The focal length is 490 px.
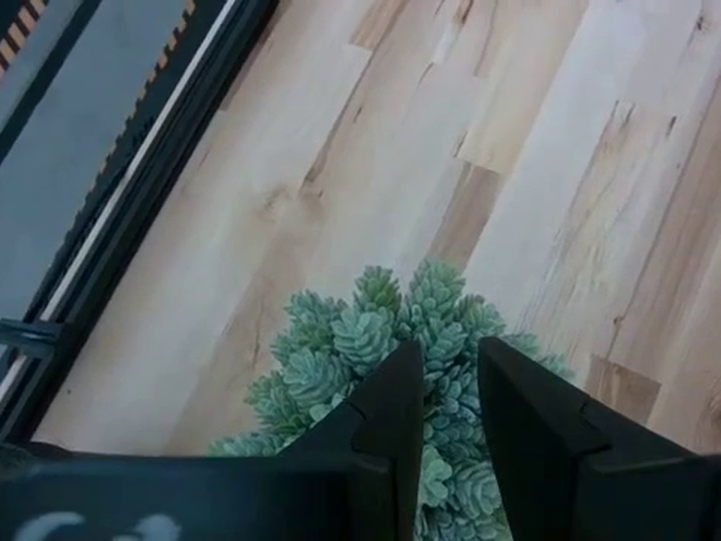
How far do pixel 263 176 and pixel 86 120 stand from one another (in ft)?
5.083

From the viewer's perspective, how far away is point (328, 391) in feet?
0.566

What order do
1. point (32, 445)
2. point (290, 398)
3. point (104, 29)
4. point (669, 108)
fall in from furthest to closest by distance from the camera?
point (104, 29)
point (669, 108)
point (32, 445)
point (290, 398)

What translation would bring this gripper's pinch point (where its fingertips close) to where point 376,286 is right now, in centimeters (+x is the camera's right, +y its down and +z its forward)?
(-1.3, -1.3, 10.7)

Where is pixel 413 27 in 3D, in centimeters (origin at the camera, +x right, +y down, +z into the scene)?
(4.1, -18.2, 36.4)

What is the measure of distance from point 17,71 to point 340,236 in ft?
6.397

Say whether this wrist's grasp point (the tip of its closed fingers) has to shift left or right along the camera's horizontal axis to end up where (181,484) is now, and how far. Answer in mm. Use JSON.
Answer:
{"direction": "left", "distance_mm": 33}

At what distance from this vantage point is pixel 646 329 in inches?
10.71

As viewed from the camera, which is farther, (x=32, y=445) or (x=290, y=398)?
(x=32, y=445)

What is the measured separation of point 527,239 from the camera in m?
0.303

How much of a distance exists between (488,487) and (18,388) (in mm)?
336

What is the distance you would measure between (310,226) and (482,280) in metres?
0.125

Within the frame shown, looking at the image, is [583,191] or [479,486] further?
[583,191]

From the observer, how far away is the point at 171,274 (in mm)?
364

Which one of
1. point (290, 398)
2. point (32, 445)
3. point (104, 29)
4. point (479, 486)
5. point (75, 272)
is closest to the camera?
point (479, 486)

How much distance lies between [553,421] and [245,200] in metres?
0.327

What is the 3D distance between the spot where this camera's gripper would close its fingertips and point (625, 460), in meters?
0.055

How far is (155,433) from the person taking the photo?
33.8cm

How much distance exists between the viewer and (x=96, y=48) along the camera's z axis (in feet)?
5.560

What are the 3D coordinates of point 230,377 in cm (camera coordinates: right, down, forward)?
(-8.6, 7.2, 33.3)

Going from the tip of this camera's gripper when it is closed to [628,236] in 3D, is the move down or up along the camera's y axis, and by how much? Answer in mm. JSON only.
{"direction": "up", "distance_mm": 41}

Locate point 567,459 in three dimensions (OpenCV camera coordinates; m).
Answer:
(0.026, 0.023, 0.058)

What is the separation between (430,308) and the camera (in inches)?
7.48

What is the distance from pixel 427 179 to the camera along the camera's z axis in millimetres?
331

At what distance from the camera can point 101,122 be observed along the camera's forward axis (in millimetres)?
1609

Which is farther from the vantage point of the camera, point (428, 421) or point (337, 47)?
point (337, 47)

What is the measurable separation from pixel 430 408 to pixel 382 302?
4.9 cm
